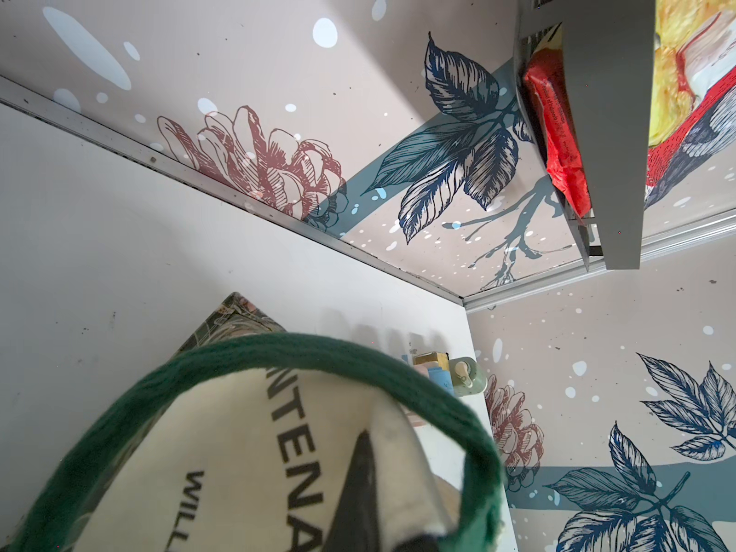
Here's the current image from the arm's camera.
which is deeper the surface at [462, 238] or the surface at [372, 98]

That's the surface at [462, 238].

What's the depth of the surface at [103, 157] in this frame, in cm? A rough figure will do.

Looks like 29 centimetres.

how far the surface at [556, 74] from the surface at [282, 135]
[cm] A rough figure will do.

Somewhere around 29 centimetres.

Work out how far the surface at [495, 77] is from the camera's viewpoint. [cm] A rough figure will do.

34 centimetres or so.

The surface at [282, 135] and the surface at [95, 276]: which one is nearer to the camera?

The surface at [95, 276], it seems.

